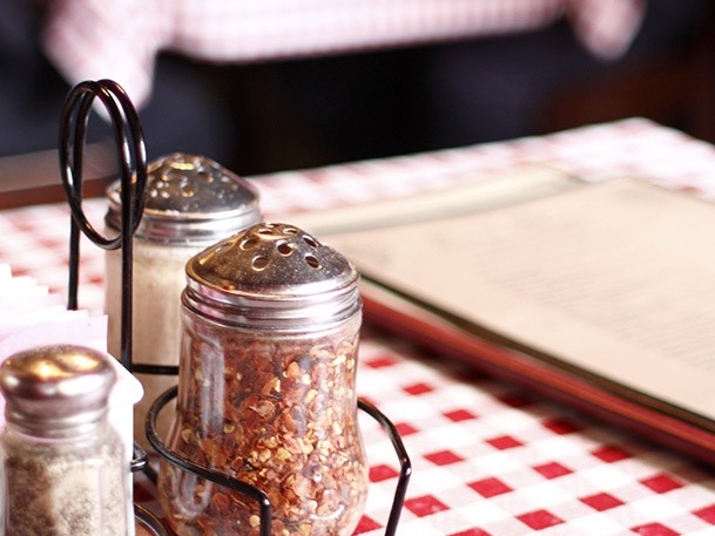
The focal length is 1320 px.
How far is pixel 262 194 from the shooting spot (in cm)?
124

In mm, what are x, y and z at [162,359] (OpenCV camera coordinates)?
(-109, 51, 741)

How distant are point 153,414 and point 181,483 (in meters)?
0.06

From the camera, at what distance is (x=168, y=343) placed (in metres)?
0.74

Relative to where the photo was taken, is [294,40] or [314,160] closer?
[294,40]

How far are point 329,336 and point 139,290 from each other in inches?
6.1

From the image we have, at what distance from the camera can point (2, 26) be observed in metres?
2.16

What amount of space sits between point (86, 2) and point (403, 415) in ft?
4.77

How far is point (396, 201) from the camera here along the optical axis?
1.14 metres

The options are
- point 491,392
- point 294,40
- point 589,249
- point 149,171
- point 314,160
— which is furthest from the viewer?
point 314,160

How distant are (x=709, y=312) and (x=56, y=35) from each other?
4.87 feet

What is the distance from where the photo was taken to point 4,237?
1118 mm

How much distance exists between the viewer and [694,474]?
0.80 meters

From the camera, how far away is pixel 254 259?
0.62 m

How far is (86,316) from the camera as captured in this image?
63 centimetres

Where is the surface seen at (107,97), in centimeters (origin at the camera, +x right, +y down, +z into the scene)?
(-12, -8, 63)

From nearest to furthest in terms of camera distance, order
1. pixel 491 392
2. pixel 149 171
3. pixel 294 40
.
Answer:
pixel 149 171, pixel 491 392, pixel 294 40

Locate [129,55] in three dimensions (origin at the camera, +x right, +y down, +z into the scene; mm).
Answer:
(-373, -348, 2183)

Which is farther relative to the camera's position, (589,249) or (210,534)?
(589,249)

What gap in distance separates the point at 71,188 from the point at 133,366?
0.36ft

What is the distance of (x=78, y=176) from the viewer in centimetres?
68

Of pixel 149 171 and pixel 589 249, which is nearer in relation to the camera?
pixel 149 171

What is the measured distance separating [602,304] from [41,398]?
53cm
